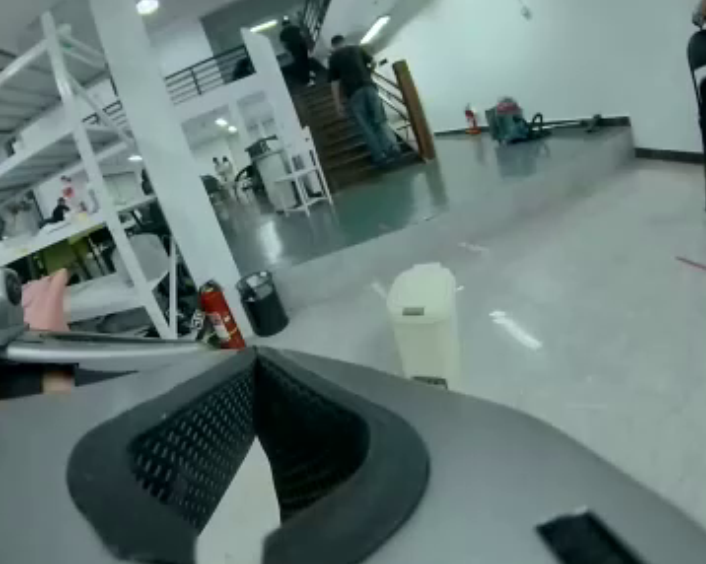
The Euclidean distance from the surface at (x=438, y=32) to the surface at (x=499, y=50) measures 1.3 m.
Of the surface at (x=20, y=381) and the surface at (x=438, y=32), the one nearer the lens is the surface at (x=20, y=381).
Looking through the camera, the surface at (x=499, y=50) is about 2.9 m away.
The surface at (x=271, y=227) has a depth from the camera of 2.9 m.
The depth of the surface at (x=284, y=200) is 3.1 m.
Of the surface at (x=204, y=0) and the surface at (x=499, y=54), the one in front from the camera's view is the surface at (x=499, y=54).
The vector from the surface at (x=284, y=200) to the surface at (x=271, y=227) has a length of 0.4 m.
